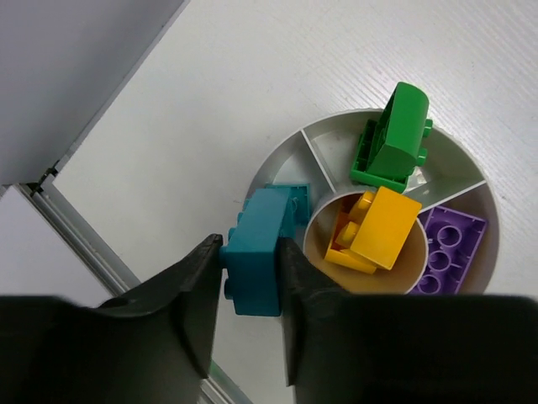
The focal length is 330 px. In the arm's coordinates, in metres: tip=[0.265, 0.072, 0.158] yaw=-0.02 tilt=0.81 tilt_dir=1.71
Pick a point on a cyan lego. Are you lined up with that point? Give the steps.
Cyan lego: at (257, 271)
Where the gripper would land, going straight down: (250, 242)
Error right in the image ≈ 0.007 m
Error up in the image ≈ -0.008 m
Image right, in the arm's axes = (cos(yaw), sin(yaw)) = (cos(-0.02), sin(-0.02)) = (1.000, -0.020)
Image up, in the arm's axes = (-sin(yaw), cos(yaw)) = (0.020, 1.000)
Move = error right · image right + error up · image up = 0.007 · (1.000, -0.020) + (-0.008) · (0.020, 1.000) = (0.007, -0.008) m
Goal = tip + move = (0.265, 0.072) + (0.007, -0.008) = (0.272, 0.064) m
Distance to move = √(0.007² + (-0.008)²) = 0.011 m
Lined up (within 0.02 m)? 0.011 < 0.02, so yes
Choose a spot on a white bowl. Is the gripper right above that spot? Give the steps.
White bowl: at (332, 150)
Where the gripper would land, going straight down: (250, 242)
Error right in the image ≈ 0.039 m
Error up in the image ≈ 0.050 m
Image right, in the arm's axes = (cos(yaw), sin(yaw)) = (cos(-0.02), sin(-0.02)) = (1.000, -0.020)
Image up, in the arm's axes = (-sin(yaw), cos(yaw)) = (0.020, 1.000)
Move = error right · image right + error up · image up = 0.039 · (1.000, -0.020) + 0.050 · (0.020, 1.000) = (0.040, 0.049) m
Goal = tip + move = (0.265, 0.072) + (0.040, 0.049) = (0.305, 0.121) m
Distance to move = √(0.040² + 0.049²) = 0.063 m
Lined up (within 0.02 m)? 0.063 ≥ 0.02, so no
